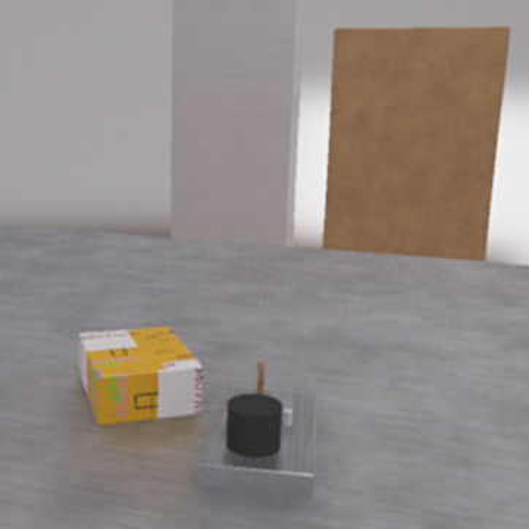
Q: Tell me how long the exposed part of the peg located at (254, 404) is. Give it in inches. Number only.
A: 1.0
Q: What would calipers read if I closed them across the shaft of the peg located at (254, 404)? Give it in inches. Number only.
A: 1.3
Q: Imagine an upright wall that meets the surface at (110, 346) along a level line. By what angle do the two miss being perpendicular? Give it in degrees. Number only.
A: 0
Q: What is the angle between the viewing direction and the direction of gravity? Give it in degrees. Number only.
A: 77
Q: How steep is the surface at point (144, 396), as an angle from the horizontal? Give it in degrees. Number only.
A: 90
